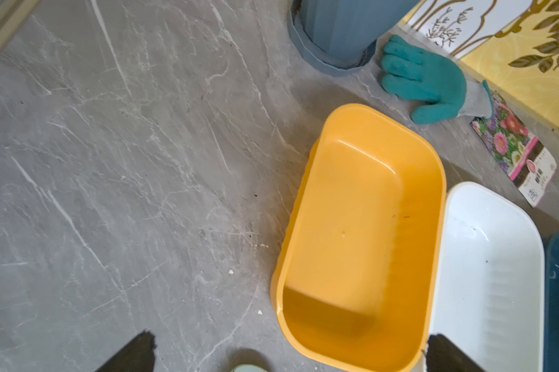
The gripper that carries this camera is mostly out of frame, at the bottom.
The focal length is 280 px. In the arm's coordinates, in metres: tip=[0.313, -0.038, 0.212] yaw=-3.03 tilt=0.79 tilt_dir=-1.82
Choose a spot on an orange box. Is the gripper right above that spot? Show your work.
Orange box: at (354, 277)
Where the gripper would land: (220, 297)
Error right in the picture ~ 0.154 m
Error up in the picture ~ 0.017 m
Picture right, in the arm's axes = (cos(yaw), sin(yaw)) = (cos(-3.03), sin(-3.03)) = (-0.994, -0.111)
Picture up, in the arm's axes = (-sin(yaw), cos(yaw)) = (0.111, -0.994)
Move = error right * picture right + error up * picture up = 0.154 * (-0.994, -0.111) + 0.017 * (0.111, -0.994) = (-0.151, -0.034) m
Goal = tip + move = (0.313, -0.038) + (-0.151, -0.034) = (0.162, -0.072) m
Length of the move = sqrt((-0.151)**2 + (-0.034)**2) = 0.155 m
Lined up (within 0.02 m)? 0.155 >= 0.02, so no
